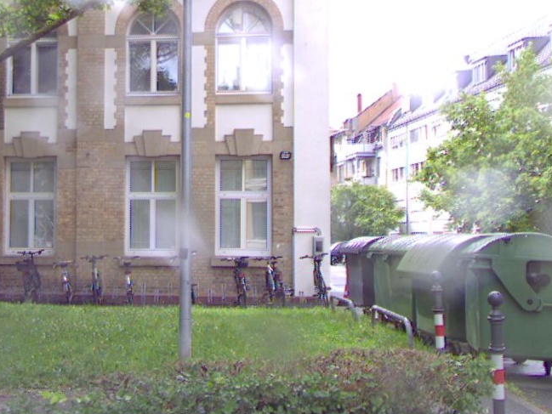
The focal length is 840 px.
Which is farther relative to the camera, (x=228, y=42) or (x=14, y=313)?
(x=228, y=42)

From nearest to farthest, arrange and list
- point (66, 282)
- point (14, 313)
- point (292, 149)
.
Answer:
1. point (14, 313)
2. point (66, 282)
3. point (292, 149)

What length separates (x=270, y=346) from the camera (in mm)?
9361

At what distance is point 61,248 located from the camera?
1915cm

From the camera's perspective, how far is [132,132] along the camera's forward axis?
63.6ft

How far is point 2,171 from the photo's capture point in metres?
19.2

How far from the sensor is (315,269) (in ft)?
63.2

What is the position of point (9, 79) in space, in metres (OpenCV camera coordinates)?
(-7.60, -3.57, 23.27)

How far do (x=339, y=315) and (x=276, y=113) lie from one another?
772 centimetres

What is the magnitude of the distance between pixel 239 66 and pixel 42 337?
38.5ft

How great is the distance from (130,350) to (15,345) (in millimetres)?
1234

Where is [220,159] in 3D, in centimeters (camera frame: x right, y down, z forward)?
(-133, -109, 2029)

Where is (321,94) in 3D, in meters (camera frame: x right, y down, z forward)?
(0.94, -2.45, 19.77)

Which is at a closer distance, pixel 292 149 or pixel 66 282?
pixel 66 282

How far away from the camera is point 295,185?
19.7m

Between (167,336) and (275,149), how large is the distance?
10.6 meters

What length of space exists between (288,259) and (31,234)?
6088 millimetres

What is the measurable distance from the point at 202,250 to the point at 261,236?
1451 millimetres

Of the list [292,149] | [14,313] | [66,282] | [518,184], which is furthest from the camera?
[518,184]

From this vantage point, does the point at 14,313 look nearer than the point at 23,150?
Yes

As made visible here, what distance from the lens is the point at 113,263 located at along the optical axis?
63.2ft

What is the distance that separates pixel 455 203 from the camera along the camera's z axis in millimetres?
35608

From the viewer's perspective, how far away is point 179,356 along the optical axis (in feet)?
26.1
